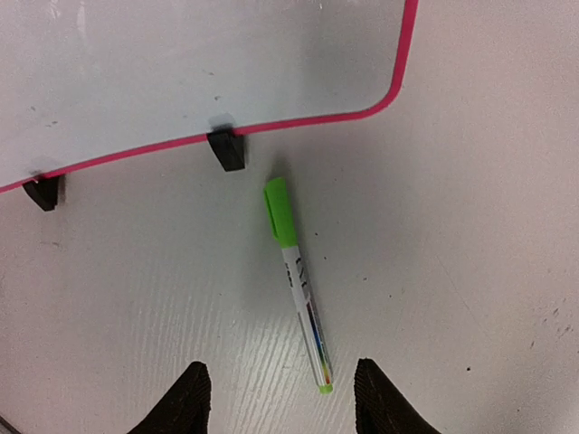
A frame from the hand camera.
Query: Suppose the lens faces north horizontally: is the whiteboard at (x=107, y=80) more to the west or east of the image centre?
Result: west
Query: Starting from the centre of the picture, which direction leads away from the whiteboard at (x=107, y=80), left or right?
Result: right
